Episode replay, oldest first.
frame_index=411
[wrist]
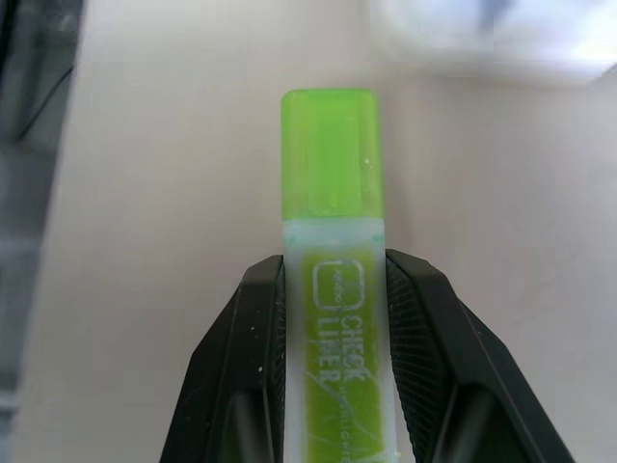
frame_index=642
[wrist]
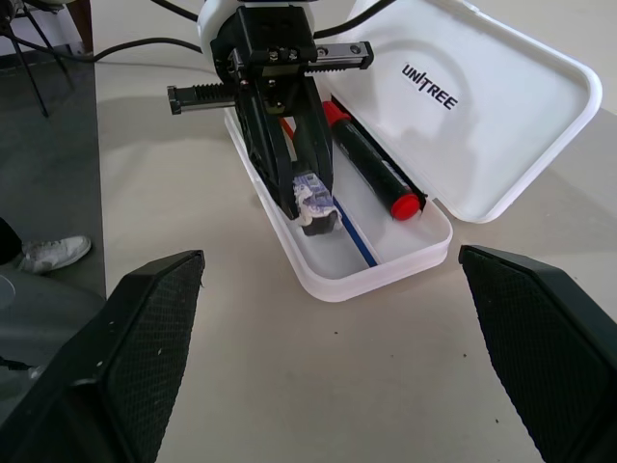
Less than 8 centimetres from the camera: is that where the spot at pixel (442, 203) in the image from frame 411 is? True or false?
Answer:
false
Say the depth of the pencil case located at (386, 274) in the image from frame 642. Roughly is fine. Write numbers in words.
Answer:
nineteen centimetres
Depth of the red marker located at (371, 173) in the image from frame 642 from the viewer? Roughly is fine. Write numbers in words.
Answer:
twenty-four centimetres
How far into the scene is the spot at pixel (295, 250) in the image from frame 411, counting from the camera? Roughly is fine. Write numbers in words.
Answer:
nine centimetres
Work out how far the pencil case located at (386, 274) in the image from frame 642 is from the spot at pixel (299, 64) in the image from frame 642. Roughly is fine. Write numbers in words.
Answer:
eleven centimetres
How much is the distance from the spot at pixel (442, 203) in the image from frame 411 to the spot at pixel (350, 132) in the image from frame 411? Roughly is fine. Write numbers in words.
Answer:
four centimetres
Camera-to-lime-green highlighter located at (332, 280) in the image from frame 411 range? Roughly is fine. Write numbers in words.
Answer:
nine centimetres
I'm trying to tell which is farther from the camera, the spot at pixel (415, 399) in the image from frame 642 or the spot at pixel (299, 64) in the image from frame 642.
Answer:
the spot at pixel (299, 64) in the image from frame 642
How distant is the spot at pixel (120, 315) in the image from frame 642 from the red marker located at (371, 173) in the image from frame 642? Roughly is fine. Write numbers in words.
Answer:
twenty centimetres
